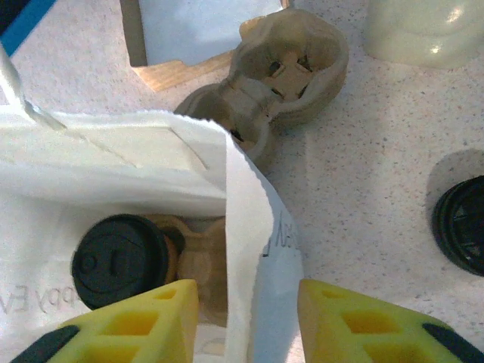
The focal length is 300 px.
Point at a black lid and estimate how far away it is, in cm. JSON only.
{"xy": [463, 225], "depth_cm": 26.4}
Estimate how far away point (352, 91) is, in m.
0.353
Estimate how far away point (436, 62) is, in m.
0.324
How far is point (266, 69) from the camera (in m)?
0.332
